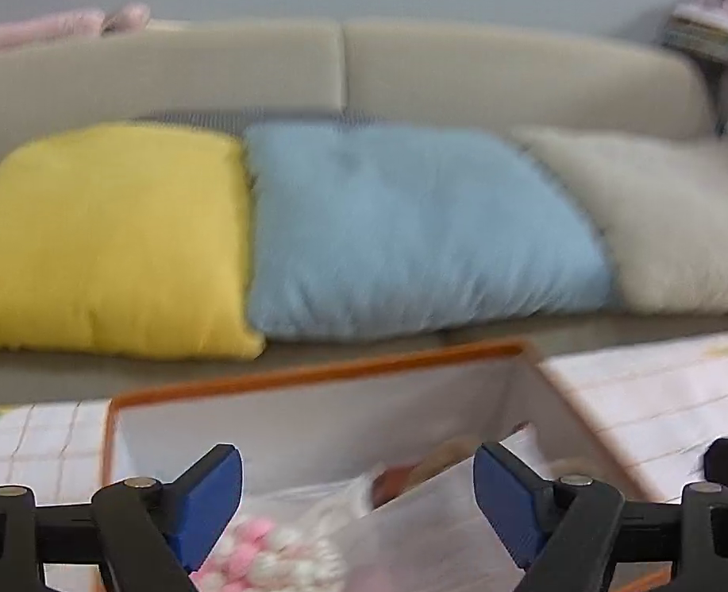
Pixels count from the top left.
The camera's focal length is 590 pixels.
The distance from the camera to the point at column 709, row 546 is 7 cm.
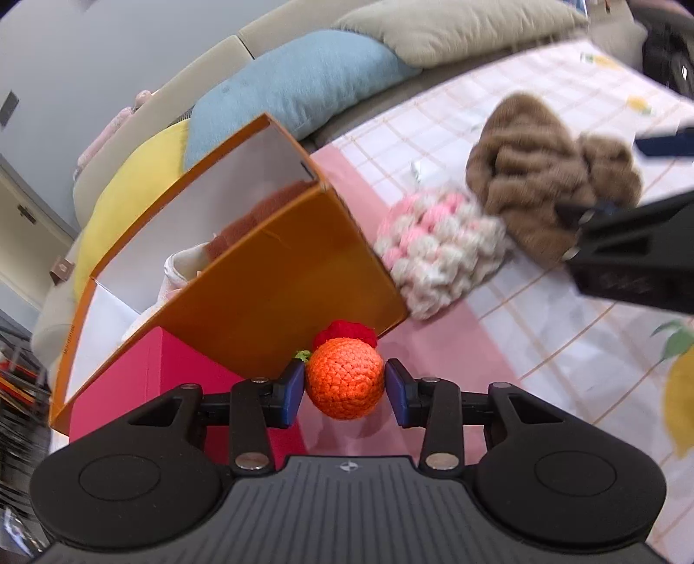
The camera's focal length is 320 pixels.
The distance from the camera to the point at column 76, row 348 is 23 cm.
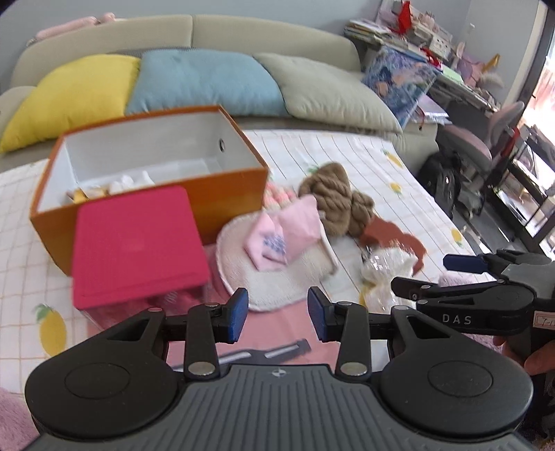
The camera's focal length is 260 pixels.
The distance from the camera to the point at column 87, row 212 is 20 cm.
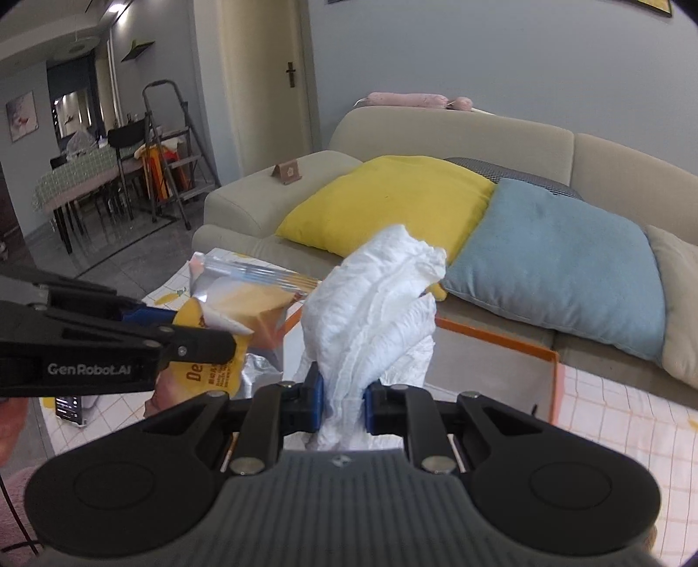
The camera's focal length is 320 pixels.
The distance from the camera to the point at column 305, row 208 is 72 cm.
